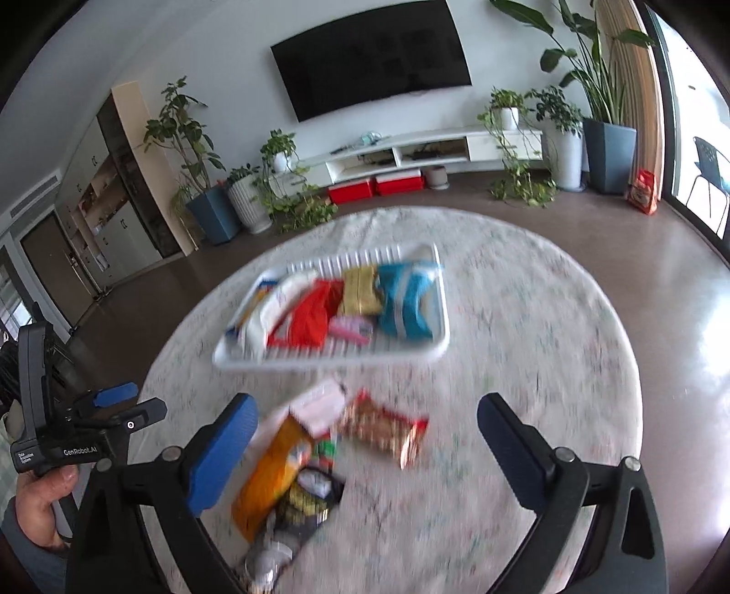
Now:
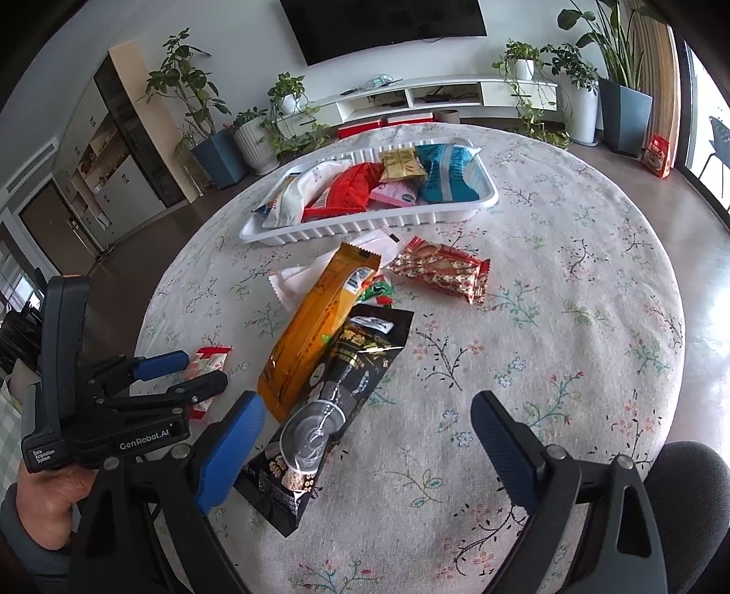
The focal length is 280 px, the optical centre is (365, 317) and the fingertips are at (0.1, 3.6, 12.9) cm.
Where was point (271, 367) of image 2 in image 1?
[238, 503]
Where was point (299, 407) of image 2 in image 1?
[258, 543]
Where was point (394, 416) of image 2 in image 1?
[332, 552]
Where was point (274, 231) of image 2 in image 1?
[240, 363]
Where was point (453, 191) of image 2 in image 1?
[407, 329]
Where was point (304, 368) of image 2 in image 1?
[262, 511]
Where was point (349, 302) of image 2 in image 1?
[292, 471]
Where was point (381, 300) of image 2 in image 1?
[323, 462]
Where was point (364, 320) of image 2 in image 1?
[308, 478]
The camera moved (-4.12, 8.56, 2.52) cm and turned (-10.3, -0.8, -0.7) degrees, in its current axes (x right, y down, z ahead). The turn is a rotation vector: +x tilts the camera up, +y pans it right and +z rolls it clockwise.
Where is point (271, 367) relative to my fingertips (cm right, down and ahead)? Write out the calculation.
In image 1: (238, 503)
Lens distortion: too large to triangulate
Depth by eye: about 17.7 cm
Right of the camera: about -6.3 cm
Down from the camera: about 3.3 cm
Offset = (right, down, depth) - fingertips = (-6.3, 3.3, 17.7) - (0.1, 3.6, 12.9) = (-6.4, -0.3, 4.8) cm
Between the fingers? no
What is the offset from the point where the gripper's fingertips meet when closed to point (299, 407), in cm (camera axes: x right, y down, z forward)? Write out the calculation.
In image 1: (258, 543)
Lens distortion: too large to triangulate
Depth by eye: about 14.2 cm
Right of the camera: about -3.5 cm
Down from the camera: about 4.9 cm
Offset = (right, down, depth) - fingertips = (-3.5, 4.9, 14.2) - (0.1, 3.6, 12.9) = (-3.6, 1.3, 1.3) cm
Between the fingers? maybe
